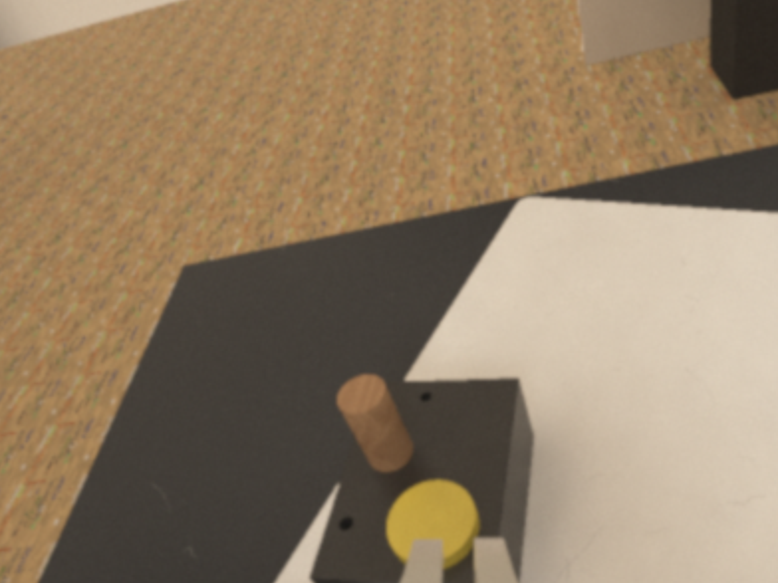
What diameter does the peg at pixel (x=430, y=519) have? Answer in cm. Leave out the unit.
4
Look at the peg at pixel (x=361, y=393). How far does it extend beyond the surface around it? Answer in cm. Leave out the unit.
5
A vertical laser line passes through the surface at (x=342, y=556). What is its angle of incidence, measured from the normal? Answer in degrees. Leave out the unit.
0
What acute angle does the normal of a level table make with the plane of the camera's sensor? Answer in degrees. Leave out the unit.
37
